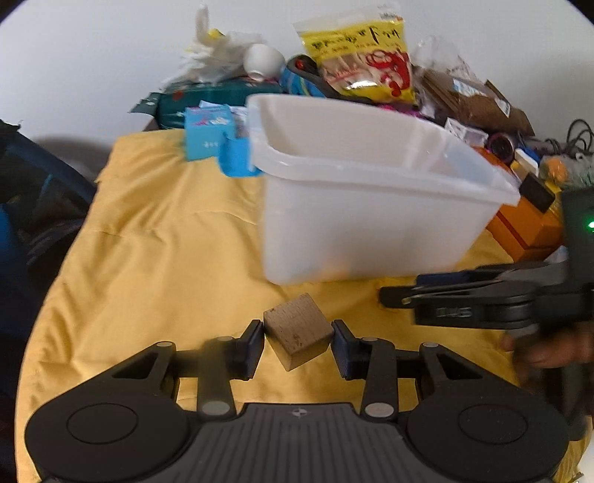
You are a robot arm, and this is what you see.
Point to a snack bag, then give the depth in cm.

(362,58), 46.6 cm

